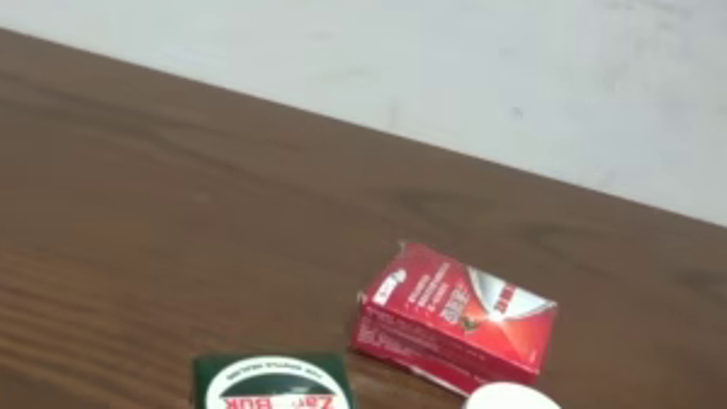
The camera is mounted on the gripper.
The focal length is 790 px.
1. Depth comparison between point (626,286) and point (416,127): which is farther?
Point (416,127).
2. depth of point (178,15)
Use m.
0.597 m.
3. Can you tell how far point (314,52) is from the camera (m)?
0.589 m.
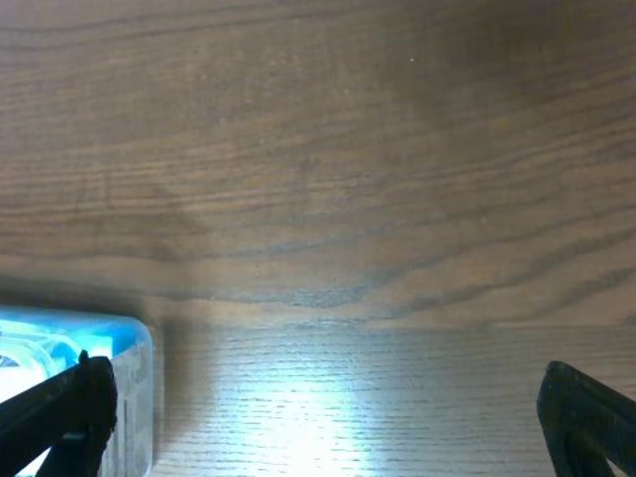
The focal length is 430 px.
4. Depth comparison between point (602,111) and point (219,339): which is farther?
Point (219,339).
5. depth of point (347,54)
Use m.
0.256 m.
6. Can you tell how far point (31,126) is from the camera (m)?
0.311 m.
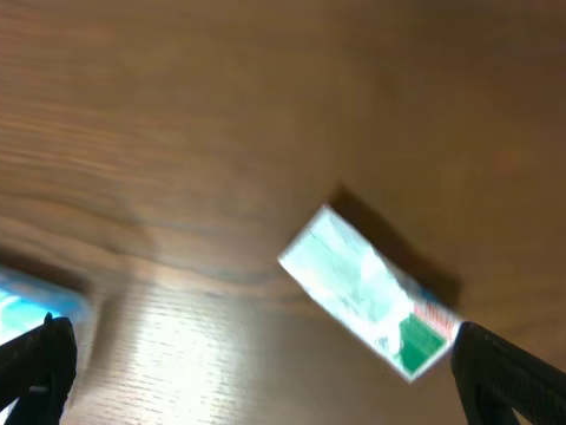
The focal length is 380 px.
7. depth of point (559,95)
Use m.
0.256 m.
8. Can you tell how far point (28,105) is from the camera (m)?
0.284 m.
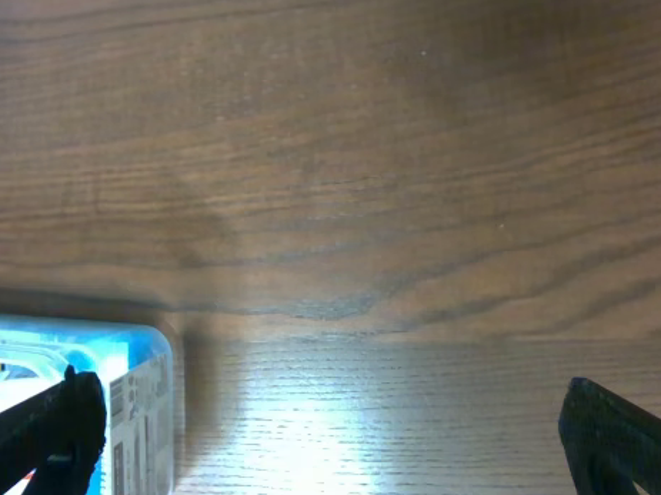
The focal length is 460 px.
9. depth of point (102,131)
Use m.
0.292 m.
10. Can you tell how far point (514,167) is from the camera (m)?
0.240 m.
